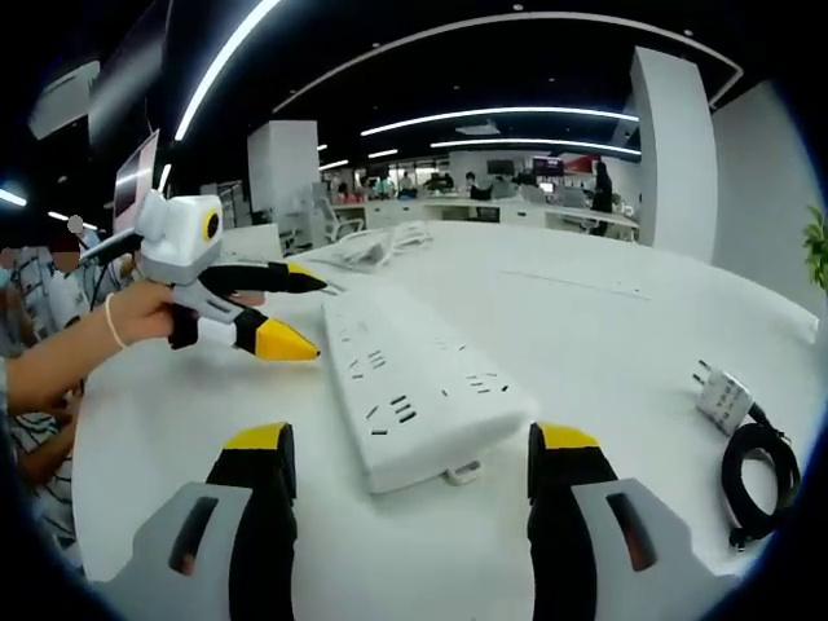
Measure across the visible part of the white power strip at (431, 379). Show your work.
True span ≈ 8.8 cm
Edge pixels: (344, 406), (490, 361)
Span in pixels = √((490 − 344)² + (406 − 361)²) = 153 px
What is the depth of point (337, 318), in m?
0.230
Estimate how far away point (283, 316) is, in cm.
30.7
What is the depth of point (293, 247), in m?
4.059
